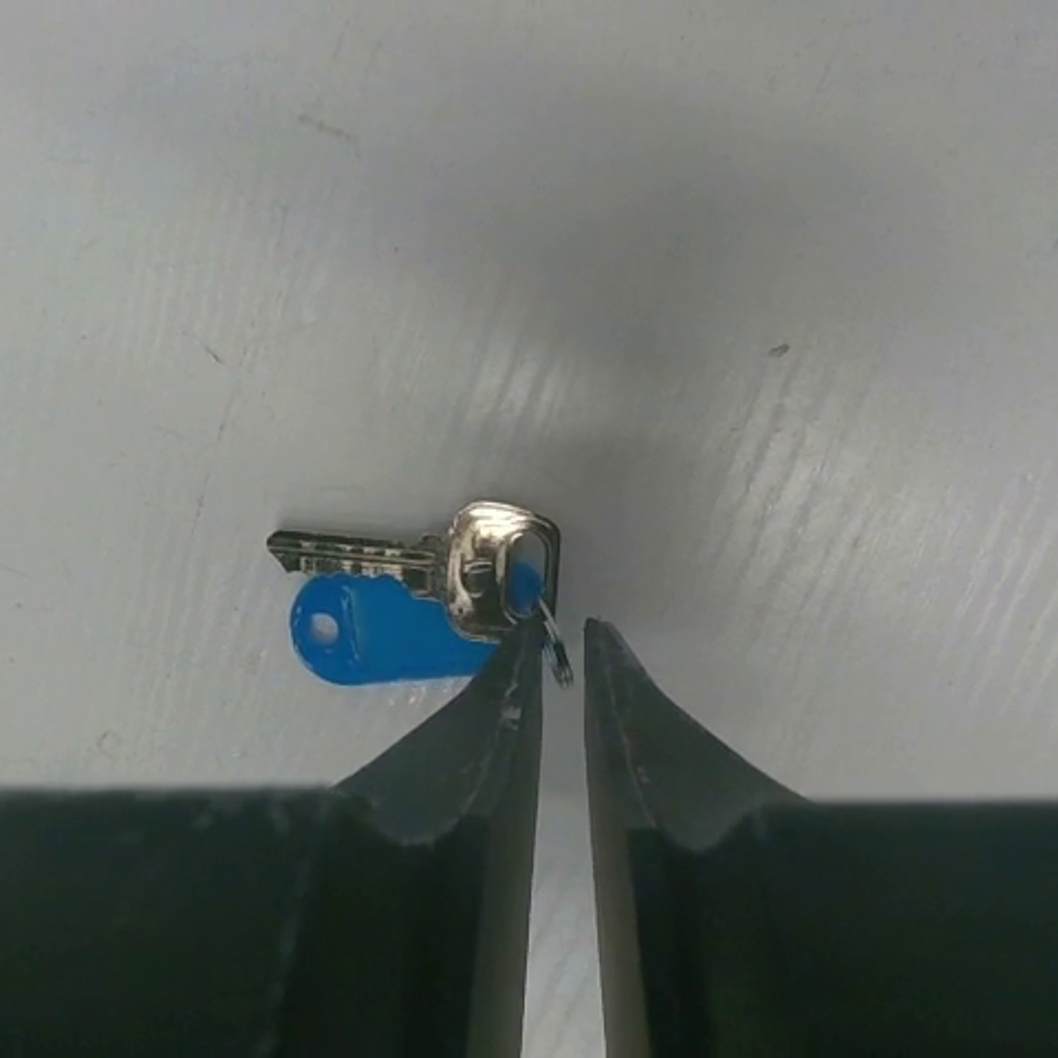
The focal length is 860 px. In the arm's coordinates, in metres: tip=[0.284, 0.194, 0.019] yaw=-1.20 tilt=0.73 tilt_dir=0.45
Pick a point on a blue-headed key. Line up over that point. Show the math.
Blue-headed key: at (386, 611)
Going straight down, the gripper lands at: (565, 628)
Offset right in the picture ≈ -0.033 m
Offset up in the picture ≈ 0.004 m
Picture right, in the arm's axes = (cos(yaw), sin(yaw)) = (cos(-1.20), sin(-1.20)) = (0.362, -0.932)
Picture up, in the arm's axes = (-sin(yaw), cos(yaw)) = (0.932, 0.362)
Move = offset right * picture right + offset up * picture up = -0.033 * (0.362, -0.932) + 0.004 * (0.932, 0.362) = (-0.008, 0.032) m
Goal = tip + move = (0.284, 0.194) + (-0.008, 0.032) = (0.276, 0.226) m
Distance to move = sqrt((-0.008)^2 + 0.032^2) = 0.033 m
Lined up before the move (within 0.02 m)? 0.033 >= 0.02, so no
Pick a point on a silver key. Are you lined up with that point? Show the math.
Silver key: at (457, 567)
Going straight down, the gripper lands at: (565, 628)
Offset right in the picture ≈ -0.019 m
Offset up in the picture ≈ 0.012 m
Picture right, in the arm's axes = (cos(yaw), sin(yaw)) = (cos(-1.20), sin(-1.20)) = (0.362, -0.932)
Picture up, in the arm's axes = (-sin(yaw), cos(yaw)) = (0.932, 0.362)
Move = offset right * picture right + offset up * picture up = -0.019 * (0.362, -0.932) + 0.012 * (0.932, 0.362) = (0.004, 0.022) m
Goal = tip + move = (0.284, 0.194) + (0.004, 0.022) = (0.288, 0.216) m
Distance to move = sqrt(0.004^2 + 0.022^2) = 0.022 m
Lined up (within 0.02 m)? 0.022 >= 0.02, so no
